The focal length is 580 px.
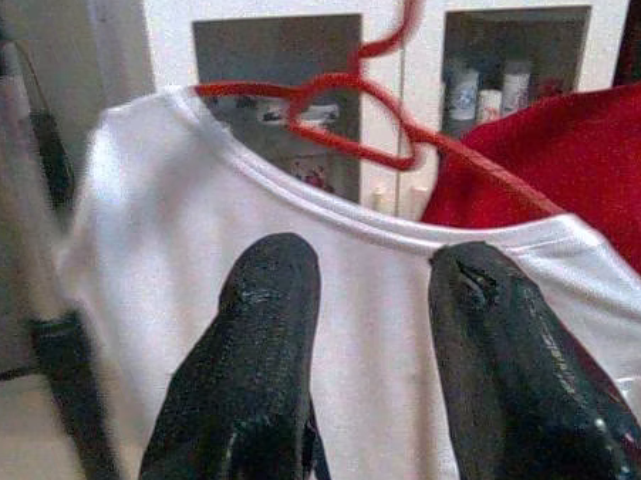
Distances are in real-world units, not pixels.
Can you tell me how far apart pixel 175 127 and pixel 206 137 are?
0.068ft

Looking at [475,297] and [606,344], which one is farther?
[606,344]

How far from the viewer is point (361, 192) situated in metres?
0.95

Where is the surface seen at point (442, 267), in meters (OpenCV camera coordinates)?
(0.019, 0.004, 0.089)

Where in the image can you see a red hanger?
(358, 122)

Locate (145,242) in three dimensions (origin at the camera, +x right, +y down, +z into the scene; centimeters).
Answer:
(-10.5, 0.1, 35.2)

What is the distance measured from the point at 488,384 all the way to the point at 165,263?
306mm

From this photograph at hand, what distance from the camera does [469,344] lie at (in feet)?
0.25

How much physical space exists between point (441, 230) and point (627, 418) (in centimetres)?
23.3

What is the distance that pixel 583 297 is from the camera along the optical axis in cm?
26.6

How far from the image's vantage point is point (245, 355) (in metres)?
0.07

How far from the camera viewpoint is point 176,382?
0.231 ft

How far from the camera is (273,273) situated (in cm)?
8.4

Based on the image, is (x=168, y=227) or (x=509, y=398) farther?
(x=168, y=227)

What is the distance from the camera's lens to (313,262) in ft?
0.30

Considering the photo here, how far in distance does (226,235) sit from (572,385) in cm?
29.4

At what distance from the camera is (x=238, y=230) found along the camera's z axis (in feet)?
1.12
